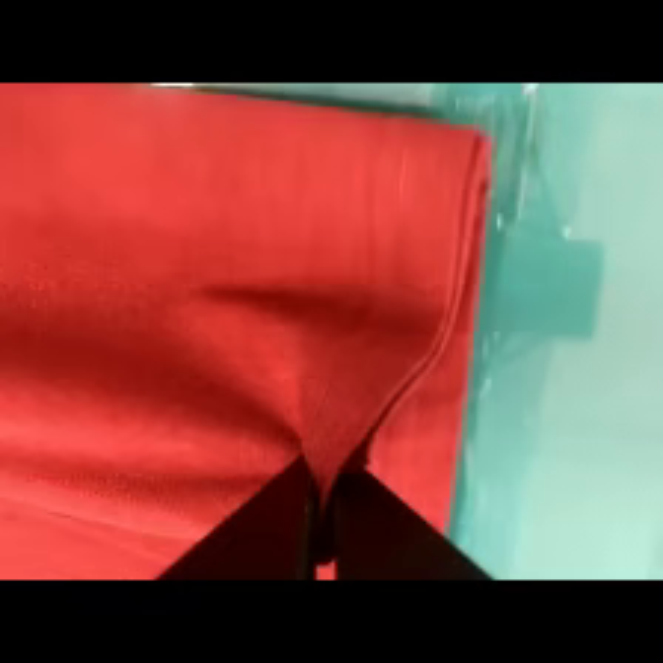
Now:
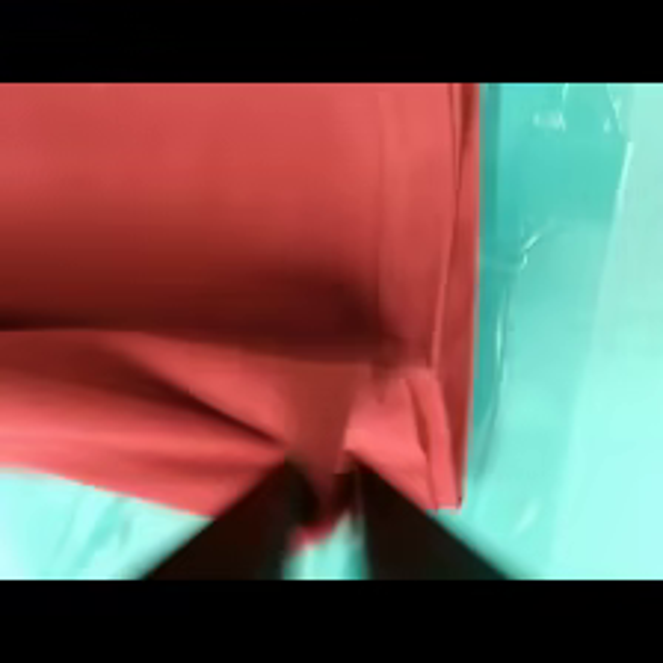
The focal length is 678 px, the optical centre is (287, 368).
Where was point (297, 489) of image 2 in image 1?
on the gripper
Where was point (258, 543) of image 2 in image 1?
on the gripper
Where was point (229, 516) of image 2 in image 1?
on the gripper
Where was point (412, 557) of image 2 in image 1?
on the gripper
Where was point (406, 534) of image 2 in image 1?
on the gripper
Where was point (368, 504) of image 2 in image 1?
on the gripper
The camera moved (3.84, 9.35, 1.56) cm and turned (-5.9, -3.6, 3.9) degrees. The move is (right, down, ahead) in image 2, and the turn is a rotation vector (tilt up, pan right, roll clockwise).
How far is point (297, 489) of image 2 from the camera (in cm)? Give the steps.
Match in image 1: it moves with the camera, so can't triangulate
Depth ≈ 14.4 cm
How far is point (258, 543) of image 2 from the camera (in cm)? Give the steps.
Match in image 1: it moves with the camera, so can't triangulate
Depth ≈ 11.7 cm
